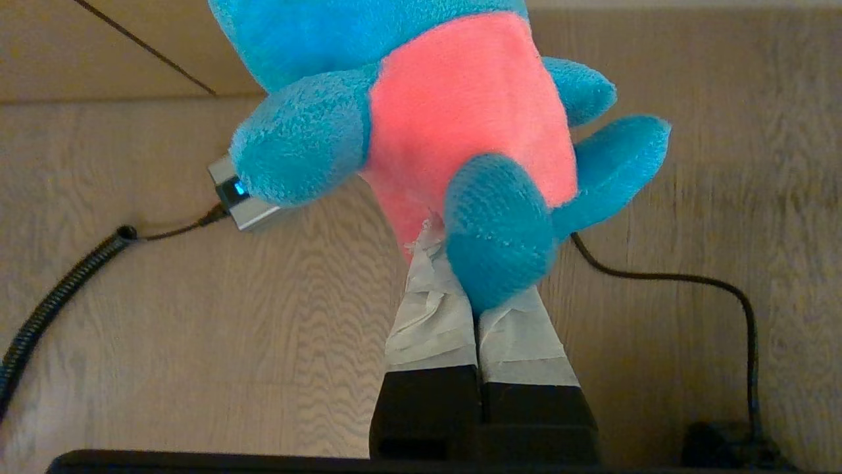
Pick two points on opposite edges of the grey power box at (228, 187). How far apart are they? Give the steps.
True span ≈ 10.5 cm
Edge pixels: (208, 168), (266, 223)
Span in pixels = √((266 - 208)² + (223 - 168)²) = 80 px
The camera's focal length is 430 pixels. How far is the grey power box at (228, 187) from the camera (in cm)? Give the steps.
Distance from the camera = focal length × true span / span in pixels = 430 × 10.5 / 80 = 56.4 cm
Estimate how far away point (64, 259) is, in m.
0.639
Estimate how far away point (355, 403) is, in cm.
60.8
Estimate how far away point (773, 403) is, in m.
0.576
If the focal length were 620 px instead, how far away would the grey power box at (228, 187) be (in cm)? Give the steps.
Distance from the camera = focal length × true span / span in pixels = 620 × 10.5 / 80 = 81.4 cm
